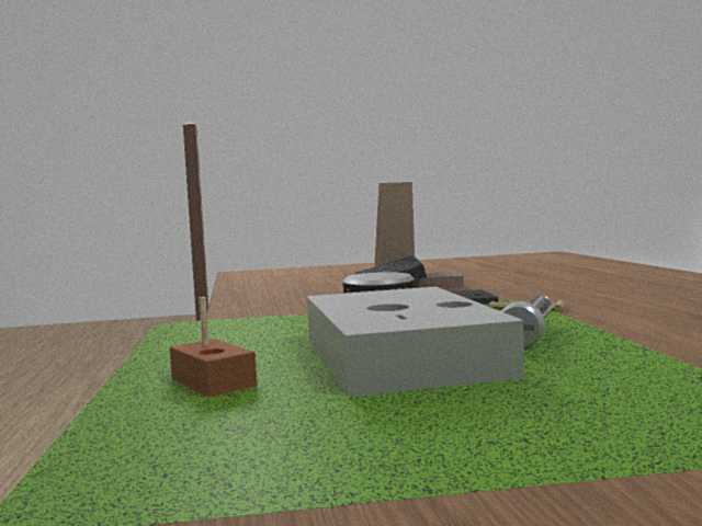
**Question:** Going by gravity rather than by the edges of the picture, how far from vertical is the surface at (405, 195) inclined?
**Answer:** Approx. 0°.

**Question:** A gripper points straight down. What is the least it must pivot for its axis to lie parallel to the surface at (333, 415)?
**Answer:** Approx. 90°.

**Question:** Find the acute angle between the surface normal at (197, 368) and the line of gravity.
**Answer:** Approx. 90°.

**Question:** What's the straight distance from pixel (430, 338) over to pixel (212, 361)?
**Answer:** Approx. 5.9 inches.

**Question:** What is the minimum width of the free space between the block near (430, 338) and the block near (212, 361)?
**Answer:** Approx. 2.2 inches.

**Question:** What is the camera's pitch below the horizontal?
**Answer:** Approx. 6°.

